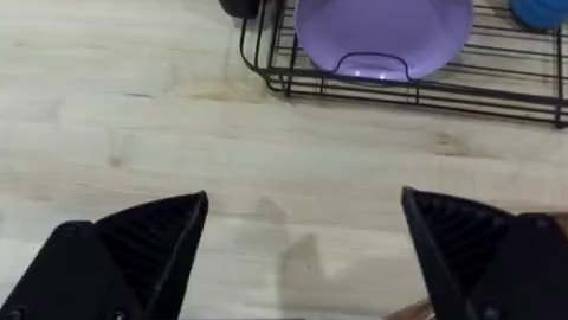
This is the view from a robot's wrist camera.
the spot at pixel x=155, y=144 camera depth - 51.1 cm
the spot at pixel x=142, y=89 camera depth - 53.0 cm
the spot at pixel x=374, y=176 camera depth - 48.3 cm
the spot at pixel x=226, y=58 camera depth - 53.3 cm
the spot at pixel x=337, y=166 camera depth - 48.8 cm
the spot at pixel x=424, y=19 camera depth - 43.5 cm
